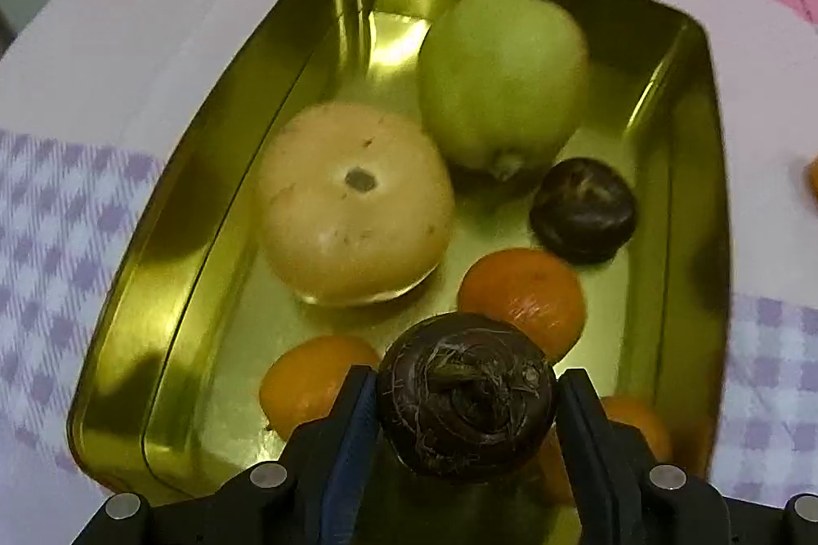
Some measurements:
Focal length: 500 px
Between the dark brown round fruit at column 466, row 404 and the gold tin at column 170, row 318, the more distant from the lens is the gold tin.
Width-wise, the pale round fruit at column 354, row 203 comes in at 6.0cm.
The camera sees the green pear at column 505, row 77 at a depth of 15.6cm.
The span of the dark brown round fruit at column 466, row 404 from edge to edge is 3.9cm.
